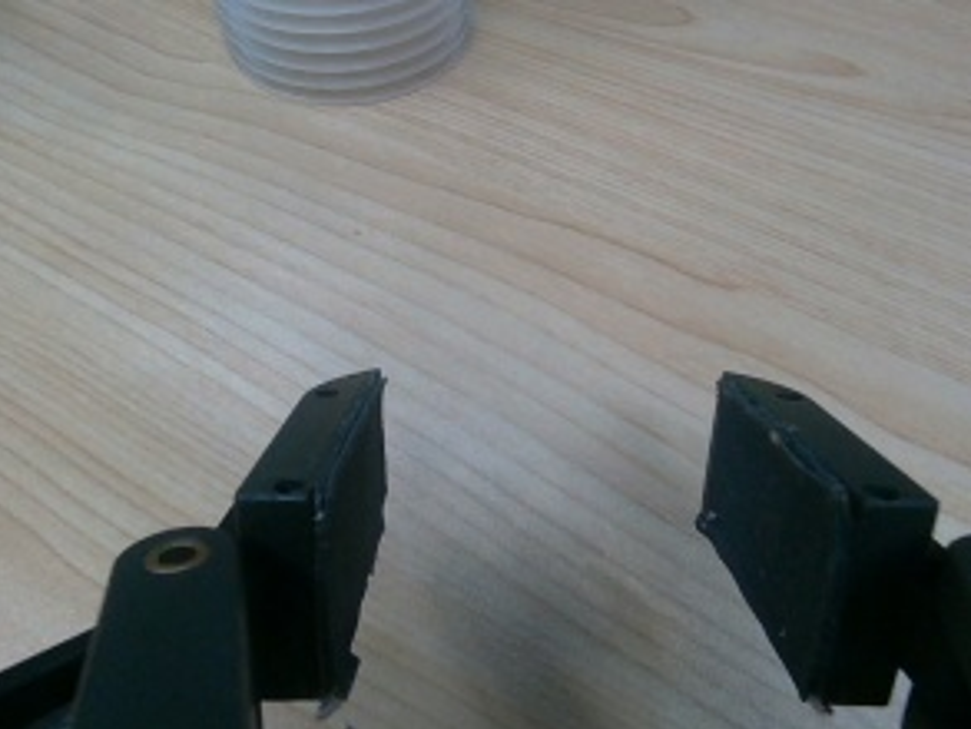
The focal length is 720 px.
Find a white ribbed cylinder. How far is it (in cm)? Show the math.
Pixel: (346, 41)
Opposite edges: (230, 51), (462, 51)
Span in pixels = 462 − 230 = 232 px
True span ≈ 6.3 cm
Depth = focal length × true span ÷ span in pixels = 720 × 6.3 ÷ 232 = 19.6 cm
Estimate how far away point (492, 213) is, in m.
0.169
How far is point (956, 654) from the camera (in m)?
0.062
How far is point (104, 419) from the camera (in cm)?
13.8
